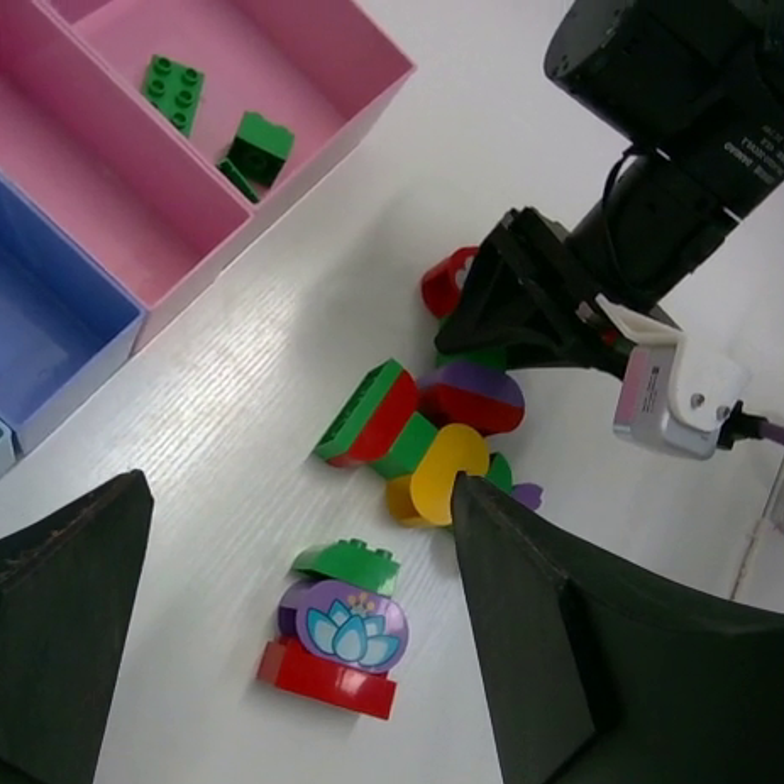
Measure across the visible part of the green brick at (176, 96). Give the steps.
Real span ≈ 3.3 cm
Edge pixels: (142, 85), (198, 103)
Apparent span = √((198 − 142)² + (103 − 85)²) = 59 px
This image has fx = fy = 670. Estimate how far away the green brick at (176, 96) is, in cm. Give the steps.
Distance from the camera = focal length × real span ÷ apparent span = 670 × 3.3 ÷ 59 = 37.5 cm
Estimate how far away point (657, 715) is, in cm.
5.9
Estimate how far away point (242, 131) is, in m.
0.37
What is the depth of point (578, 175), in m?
0.52
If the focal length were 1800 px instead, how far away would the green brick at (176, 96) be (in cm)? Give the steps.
Distance from the camera = focal length × real span ÷ apparent span = 1800 × 3.3 ÷ 59 = 100.7 cm
